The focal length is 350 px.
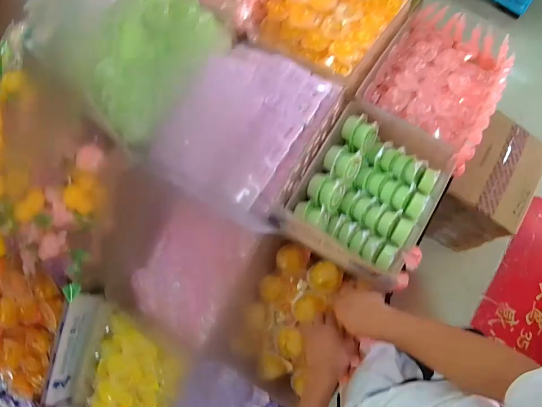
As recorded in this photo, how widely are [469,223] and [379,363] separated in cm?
58.0

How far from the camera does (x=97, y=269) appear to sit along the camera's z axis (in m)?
0.632

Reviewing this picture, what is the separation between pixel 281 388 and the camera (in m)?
0.735

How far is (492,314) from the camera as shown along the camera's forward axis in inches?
47.07

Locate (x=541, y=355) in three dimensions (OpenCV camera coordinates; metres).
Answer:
(1.232, 0.690, 1.128)

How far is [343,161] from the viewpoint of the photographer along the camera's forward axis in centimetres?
70.8

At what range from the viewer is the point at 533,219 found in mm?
1250

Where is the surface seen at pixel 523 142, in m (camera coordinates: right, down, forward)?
(0.685, -0.198, 0.772)

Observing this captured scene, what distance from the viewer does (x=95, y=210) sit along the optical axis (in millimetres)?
577

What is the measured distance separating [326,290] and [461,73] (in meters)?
0.591

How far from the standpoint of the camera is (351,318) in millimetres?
529

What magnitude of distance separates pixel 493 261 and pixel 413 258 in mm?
923

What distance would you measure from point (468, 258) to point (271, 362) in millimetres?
995

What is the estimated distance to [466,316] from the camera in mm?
1200

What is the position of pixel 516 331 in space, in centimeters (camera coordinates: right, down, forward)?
(107.3, 55.3, 117.9)

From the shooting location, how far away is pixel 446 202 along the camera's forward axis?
37.37 inches
